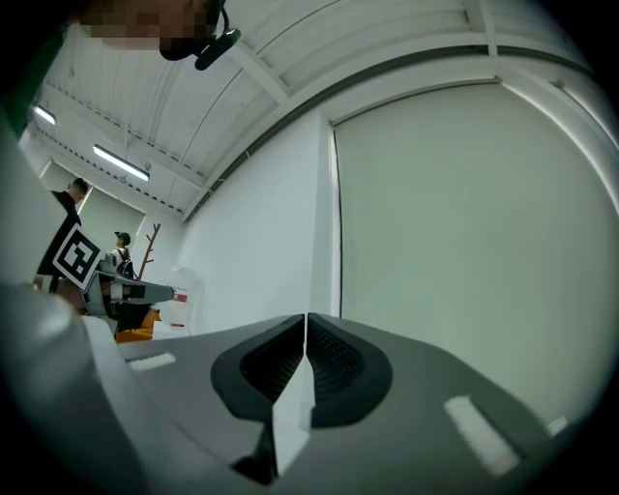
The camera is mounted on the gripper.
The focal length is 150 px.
pixel column 417, row 335 depth from viewpoint = 335 millimetres
pixel column 338, row 231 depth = 609 millimetres
direct distance pixel column 420, row 252–pixel column 248, row 185 = 1321 millimetres
pixel column 248, row 185 camera range = 1197 millimetres
pixel column 313, row 192 distance to camera = 633 millimetres
